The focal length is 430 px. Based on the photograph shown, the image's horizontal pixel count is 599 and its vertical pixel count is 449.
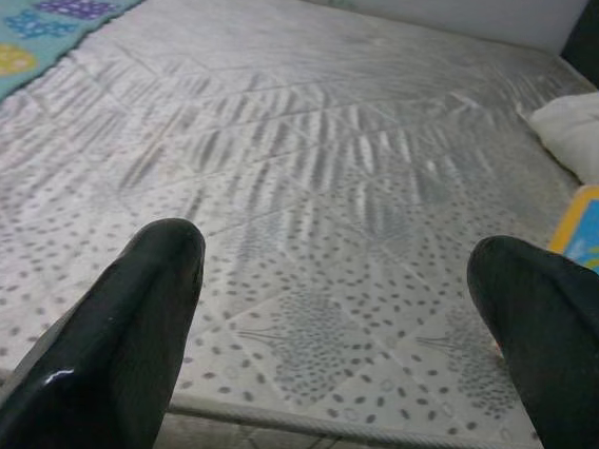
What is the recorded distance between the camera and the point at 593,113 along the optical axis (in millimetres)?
700

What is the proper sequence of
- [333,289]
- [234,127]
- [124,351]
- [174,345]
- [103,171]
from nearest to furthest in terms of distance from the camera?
[124,351] < [174,345] < [333,289] < [103,171] < [234,127]

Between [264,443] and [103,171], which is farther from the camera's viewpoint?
[103,171]

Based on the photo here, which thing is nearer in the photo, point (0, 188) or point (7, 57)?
point (0, 188)

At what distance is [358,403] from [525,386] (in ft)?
0.926

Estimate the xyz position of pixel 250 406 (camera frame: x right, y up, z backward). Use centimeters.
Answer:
(-3.7, -13.8, -32.5)

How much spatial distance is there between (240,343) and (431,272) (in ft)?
0.748

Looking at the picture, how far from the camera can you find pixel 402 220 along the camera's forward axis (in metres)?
0.534

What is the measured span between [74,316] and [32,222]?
1.427 feet

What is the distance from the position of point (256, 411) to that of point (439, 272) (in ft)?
0.838

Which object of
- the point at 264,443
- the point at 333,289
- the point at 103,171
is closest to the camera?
the point at 264,443

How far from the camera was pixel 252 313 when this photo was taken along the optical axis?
388 millimetres

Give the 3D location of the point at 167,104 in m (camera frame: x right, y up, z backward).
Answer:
(-0.205, 0.185, -0.664)

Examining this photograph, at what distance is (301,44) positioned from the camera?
1015 millimetres

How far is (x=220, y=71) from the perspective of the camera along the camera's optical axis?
0.803 metres

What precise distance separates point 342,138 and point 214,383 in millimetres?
451

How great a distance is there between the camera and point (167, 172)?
0.529 meters

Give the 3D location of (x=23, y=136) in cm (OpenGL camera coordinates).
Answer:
(-34.5, 11.0, -54.3)

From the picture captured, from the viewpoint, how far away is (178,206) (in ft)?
1.593

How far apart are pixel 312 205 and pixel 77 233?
0.846ft

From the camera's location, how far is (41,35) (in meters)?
0.785

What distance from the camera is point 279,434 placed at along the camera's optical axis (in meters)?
0.317

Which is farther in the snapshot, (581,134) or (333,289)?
(581,134)
